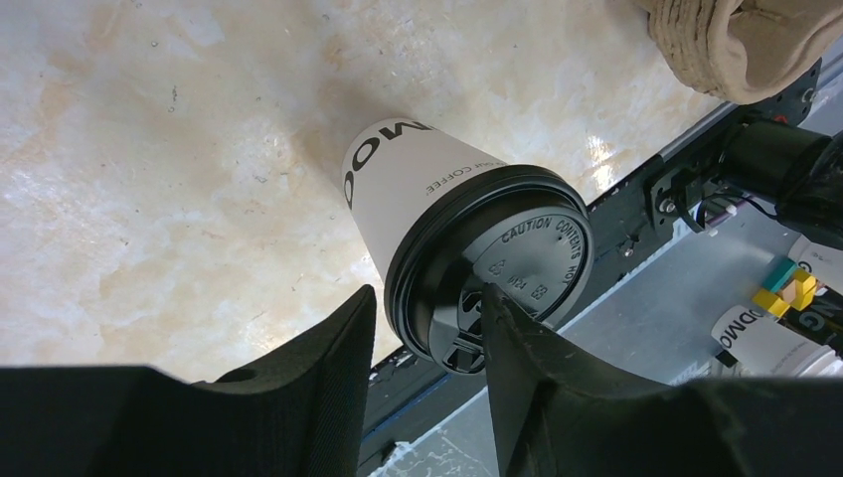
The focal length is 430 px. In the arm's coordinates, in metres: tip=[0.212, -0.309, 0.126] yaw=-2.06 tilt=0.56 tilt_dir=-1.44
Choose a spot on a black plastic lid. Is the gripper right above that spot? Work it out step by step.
Black plastic lid: at (501, 234)
Where the gripper would land: (423, 288)
Offset right in the image ≈ 0.026 m
Offset up in the image ≈ 0.019 m
Image right, in the arm's axes = (cos(yaw), sin(yaw)) = (cos(-2.06), sin(-2.06)) = (-0.470, -0.883)
Image up, in the arm's axes = (-sin(yaw), cos(yaw)) = (0.883, -0.470)
Move = offset right × image right + offset up × image up = 0.026 × (-0.470, -0.883) + 0.019 × (0.883, -0.470) = (0.005, -0.032) m
Target = tip + move = (0.212, -0.309) + (0.005, -0.032) = (0.217, -0.341) m
Distance to move = √(0.005² + (-0.032)²) = 0.032 m
Lined up (within 0.02 m)? 0.032 ≥ 0.02, so no
